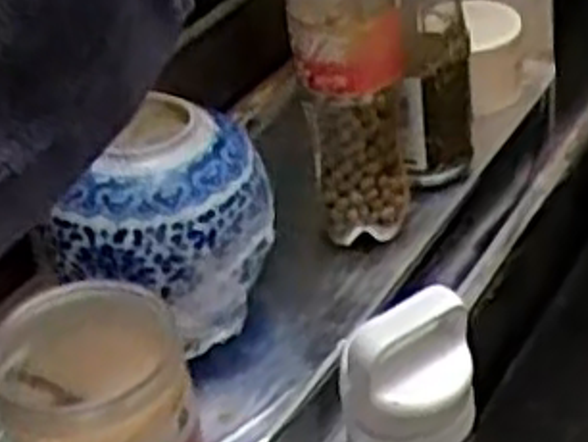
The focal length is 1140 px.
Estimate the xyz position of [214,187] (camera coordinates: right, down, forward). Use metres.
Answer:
(-0.041, -0.017, 0.597)

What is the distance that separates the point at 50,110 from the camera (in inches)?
11.22

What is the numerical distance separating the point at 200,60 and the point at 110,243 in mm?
380

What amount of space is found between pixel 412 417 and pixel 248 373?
0.364 feet

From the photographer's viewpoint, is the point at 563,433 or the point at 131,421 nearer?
the point at 131,421

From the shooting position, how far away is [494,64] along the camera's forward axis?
0.799 m

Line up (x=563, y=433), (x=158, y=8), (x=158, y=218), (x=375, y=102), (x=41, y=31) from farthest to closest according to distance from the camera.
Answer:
(x=563, y=433), (x=375, y=102), (x=158, y=218), (x=158, y=8), (x=41, y=31)

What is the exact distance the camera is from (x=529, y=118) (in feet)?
2.764

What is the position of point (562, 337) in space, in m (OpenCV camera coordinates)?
(0.201, 0.087, 0.842)

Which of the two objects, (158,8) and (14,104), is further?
(158,8)

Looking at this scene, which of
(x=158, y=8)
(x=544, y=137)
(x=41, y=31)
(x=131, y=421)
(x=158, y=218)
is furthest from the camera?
(x=544, y=137)

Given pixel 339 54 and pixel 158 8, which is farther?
pixel 339 54

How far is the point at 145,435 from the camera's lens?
50.9cm

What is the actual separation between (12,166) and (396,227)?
0.447 metres

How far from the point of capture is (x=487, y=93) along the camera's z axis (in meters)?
0.810

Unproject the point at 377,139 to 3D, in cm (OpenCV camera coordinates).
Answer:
(4.9, -4.8, 66.6)

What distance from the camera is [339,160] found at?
2.190ft

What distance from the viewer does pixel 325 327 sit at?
25.58 inches

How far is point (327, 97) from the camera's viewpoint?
24.99 inches

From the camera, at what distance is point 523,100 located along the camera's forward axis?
83.3 centimetres

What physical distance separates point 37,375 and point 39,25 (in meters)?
0.279

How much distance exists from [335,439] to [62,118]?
40.0 centimetres

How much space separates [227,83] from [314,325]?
14.17 inches
